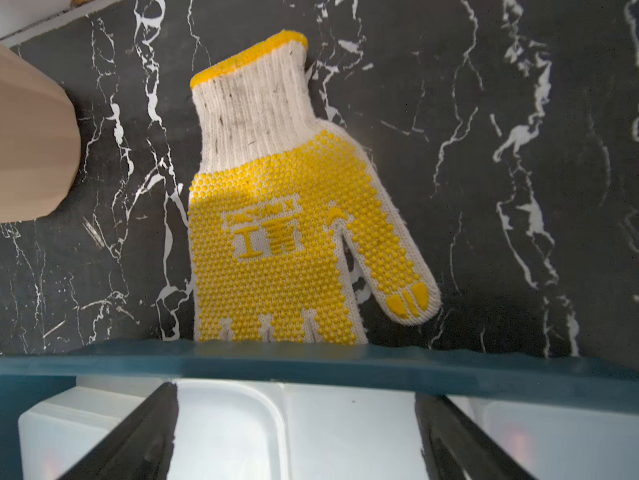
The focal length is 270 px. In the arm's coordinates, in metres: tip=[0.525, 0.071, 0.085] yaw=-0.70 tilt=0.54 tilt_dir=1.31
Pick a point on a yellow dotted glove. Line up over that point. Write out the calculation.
Yellow dotted glove: at (285, 233)
Going straight down, the gripper lands at: (322, 345)
Error right in the picture ~ -0.022 m
Error up in the picture ~ 0.057 m
Picture right, in the arm's axes = (cos(yaw), sin(yaw)) = (cos(-0.70), sin(-0.70)) = (0.765, -0.644)
Picture up, in the arm's axes = (-sin(yaw), cos(yaw)) = (0.644, 0.765)
Move = error right * picture right + error up * picture up = -0.022 * (0.765, -0.644) + 0.057 * (0.644, 0.765) = (0.020, 0.058) m
Target = tip + move = (0.525, 0.071) + (0.020, 0.058) = (0.545, 0.129) m
Distance to move = sqrt(0.020**2 + 0.058**2) = 0.061 m
Lined up before the move (within 0.02 m)? 0.061 >= 0.02, so no
